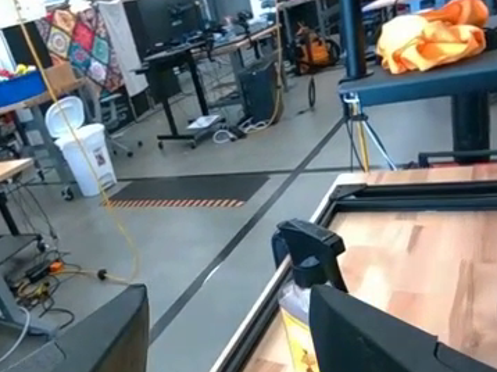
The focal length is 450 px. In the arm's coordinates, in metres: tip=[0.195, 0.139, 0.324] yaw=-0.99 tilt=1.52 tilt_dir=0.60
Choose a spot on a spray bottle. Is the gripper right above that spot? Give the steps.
Spray bottle: pixel (314, 247)
Where the gripper would land: below the picture
Error right in the picture ≈ 0.056 m
Error up in the picture ≈ 0.243 m
Picture right, in the arm's axes = (cos(yaw), sin(yaw)) = (cos(-0.99), sin(-0.99)) = (0.549, -0.836)
Picture up, in the arm's axes = (-sin(yaw), cos(yaw)) = (0.836, 0.549)
Move = error right × picture right + error up × picture up = 0.056 × (0.549, -0.836) + 0.243 × (0.836, 0.549) = (0.234, 0.087) m
New position = tip + move = (0.195, 0.139) + (0.234, 0.087) = (0.429, 0.226) m
Length of the move = √(0.234² + 0.087²) = 0.250 m
Lined up (within 0.02 m)? 0.250 ≥ 0.02, so no
